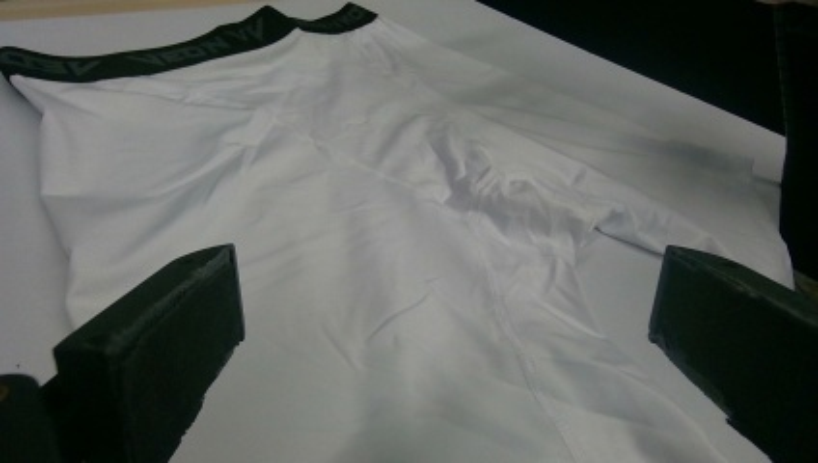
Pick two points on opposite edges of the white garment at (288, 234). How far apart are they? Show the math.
Actual span ≈ 36.3 cm
Edge pixels: (58, 234), (707, 234)
Span in the image = 707 - 58 = 649 px
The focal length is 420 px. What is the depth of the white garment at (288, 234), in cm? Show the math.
Distance from the camera = focal length × actual span / span in the image = 420 × 36.3 / 649 = 23.5 cm
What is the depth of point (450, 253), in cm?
21.9
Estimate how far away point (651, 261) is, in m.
0.258
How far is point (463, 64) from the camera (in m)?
0.420
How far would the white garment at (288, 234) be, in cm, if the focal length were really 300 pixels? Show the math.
Distance from the camera = focal length × actual span / span in the image = 300 × 36.3 / 649 = 16.8 cm
